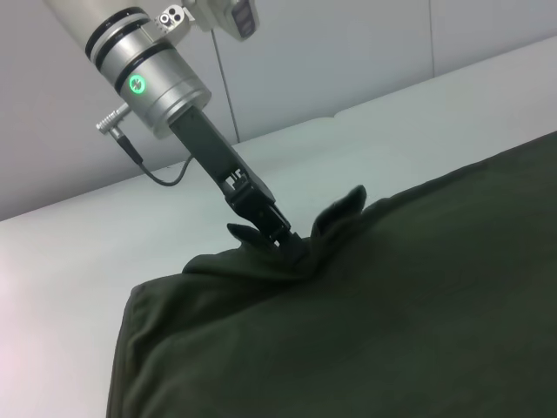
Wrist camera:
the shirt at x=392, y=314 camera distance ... 16 in
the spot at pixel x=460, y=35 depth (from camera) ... 38 in
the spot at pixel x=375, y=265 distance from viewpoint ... 18 in
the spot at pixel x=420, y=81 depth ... 38 in
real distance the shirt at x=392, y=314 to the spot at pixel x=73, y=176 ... 23 in
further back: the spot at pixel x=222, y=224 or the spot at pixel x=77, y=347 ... The spot at pixel x=222, y=224
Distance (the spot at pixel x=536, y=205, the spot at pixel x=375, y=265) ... 7 in
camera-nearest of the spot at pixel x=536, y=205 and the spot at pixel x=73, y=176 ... The spot at pixel x=536, y=205
